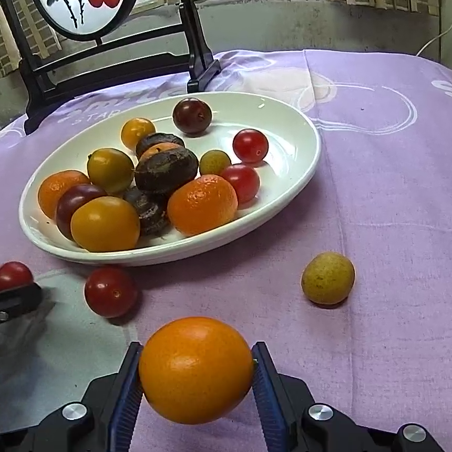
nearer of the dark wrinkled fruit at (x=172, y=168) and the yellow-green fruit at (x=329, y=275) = The yellow-green fruit
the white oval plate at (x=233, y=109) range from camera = 0.307 meters
